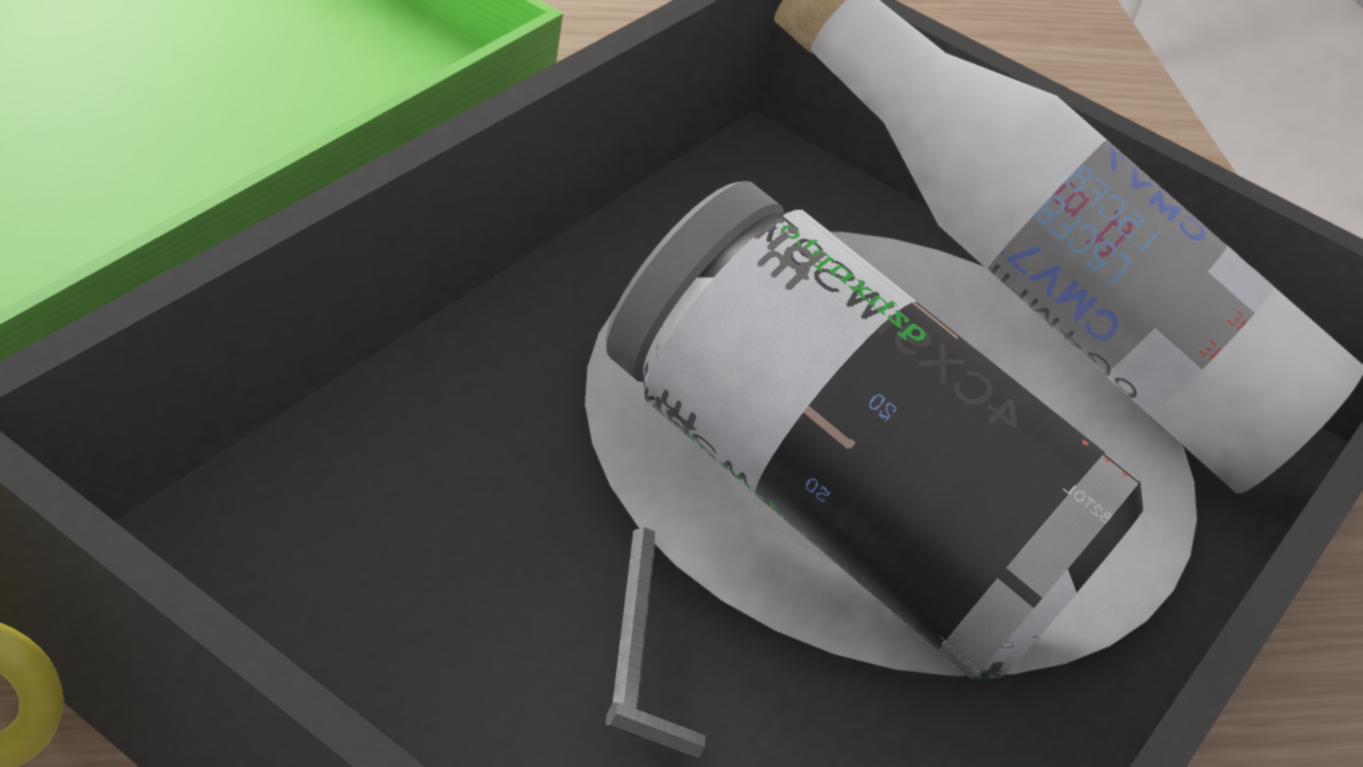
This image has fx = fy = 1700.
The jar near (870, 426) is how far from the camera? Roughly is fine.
46cm
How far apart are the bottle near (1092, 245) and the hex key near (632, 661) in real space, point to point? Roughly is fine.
21cm
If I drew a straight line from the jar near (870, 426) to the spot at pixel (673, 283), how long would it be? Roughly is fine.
7cm
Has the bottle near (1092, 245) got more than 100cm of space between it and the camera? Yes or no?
no
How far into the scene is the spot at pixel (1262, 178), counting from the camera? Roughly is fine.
210cm
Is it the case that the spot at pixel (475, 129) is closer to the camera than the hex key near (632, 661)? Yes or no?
no
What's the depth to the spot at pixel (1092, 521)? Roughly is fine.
45cm
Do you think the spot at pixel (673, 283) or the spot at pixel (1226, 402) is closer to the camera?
the spot at pixel (673, 283)
